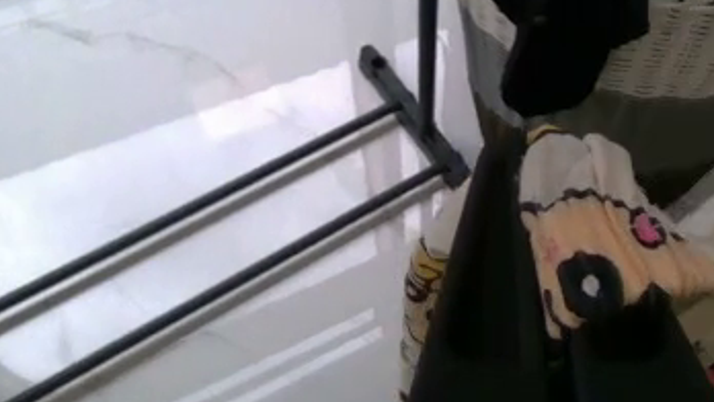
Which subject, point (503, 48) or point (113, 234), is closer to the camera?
point (503, 48)

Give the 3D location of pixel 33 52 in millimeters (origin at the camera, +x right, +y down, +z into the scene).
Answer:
(-543, -257, 1232)

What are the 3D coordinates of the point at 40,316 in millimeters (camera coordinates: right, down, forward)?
(-423, 156, 998)

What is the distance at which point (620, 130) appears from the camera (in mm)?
779

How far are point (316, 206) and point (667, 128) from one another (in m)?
0.529

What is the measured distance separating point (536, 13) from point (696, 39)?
19.2 cm

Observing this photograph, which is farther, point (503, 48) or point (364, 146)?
point (364, 146)

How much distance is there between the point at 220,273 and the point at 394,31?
52.8 cm

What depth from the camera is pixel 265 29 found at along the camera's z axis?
1229mm

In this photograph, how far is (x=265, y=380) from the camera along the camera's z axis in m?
0.929

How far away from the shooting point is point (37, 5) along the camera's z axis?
1.284 meters

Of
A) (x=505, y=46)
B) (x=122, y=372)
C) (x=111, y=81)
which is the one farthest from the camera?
(x=111, y=81)

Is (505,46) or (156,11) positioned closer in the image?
(505,46)

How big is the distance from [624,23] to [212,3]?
867 mm

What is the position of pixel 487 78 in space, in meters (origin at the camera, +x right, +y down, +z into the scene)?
(0.174, -0.163, 0.871)

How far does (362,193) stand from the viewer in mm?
1055

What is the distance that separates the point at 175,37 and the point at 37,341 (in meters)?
0.547

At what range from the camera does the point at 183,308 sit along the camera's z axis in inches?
38.05

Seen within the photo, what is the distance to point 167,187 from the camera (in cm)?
108.6

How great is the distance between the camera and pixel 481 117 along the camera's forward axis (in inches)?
39.39

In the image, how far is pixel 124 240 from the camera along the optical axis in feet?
3.347

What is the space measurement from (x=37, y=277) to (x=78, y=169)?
19.3 cm

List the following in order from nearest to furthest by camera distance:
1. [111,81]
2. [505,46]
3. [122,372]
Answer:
[505,46] < [122,372] < [111,81]
